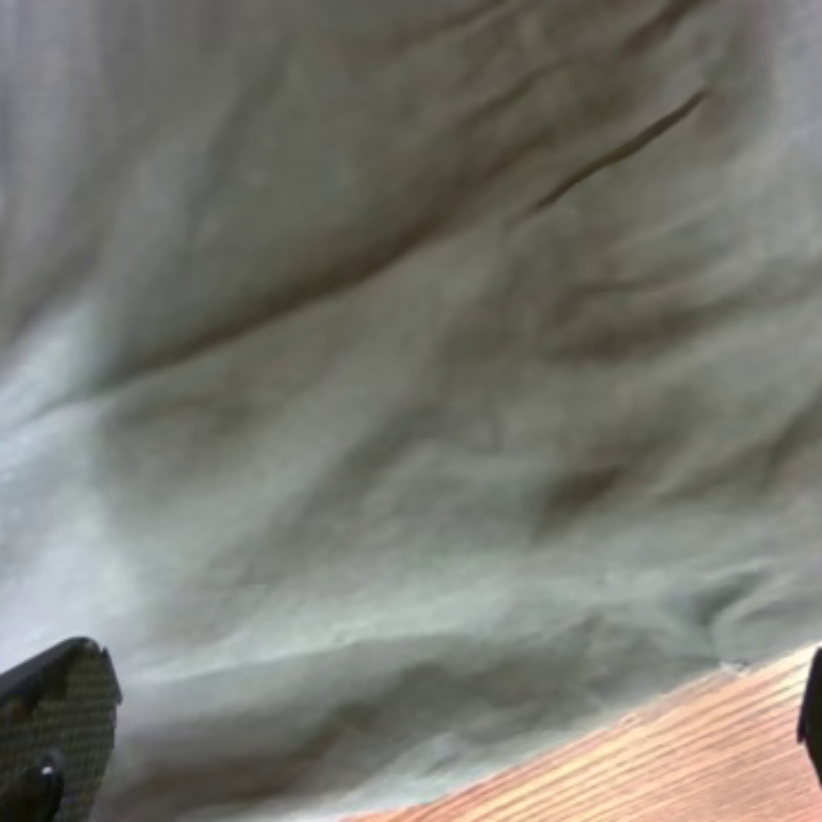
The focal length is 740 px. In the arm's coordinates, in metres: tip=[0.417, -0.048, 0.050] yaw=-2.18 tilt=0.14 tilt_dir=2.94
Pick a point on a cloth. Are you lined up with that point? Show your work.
Cloth: pixel (341, 341)
Where the gripper would land: (444, 433)
Offset right in the image ≈ -0.018 m
Offset up in the image ≈ 0.020 m
Image right, in the arm's axes = (cos(yaw), sin(yaw)) = (cos(-2.18), sin(-2.18)) = (-0.572, -0.820)
Image up, in the arm's axes = (-sin(yaw), cos(yaw)) = (0.820, -0.572)
Move = offset right × image right + offset up × image up = -0.018 × (-0.572, -0.820) + 0.020 × (0.820, -0.572) = (0.027, 0.003) m
Goal = tip + move = (0.417, -0.048) + (0.027, 0.003) = (0.444, -0.045) m
Distance to move = √(0.027² + 0.003²) = 0.027 m
Lined up (within 0.02 m)? 0.027 ≥ 0.02, so no
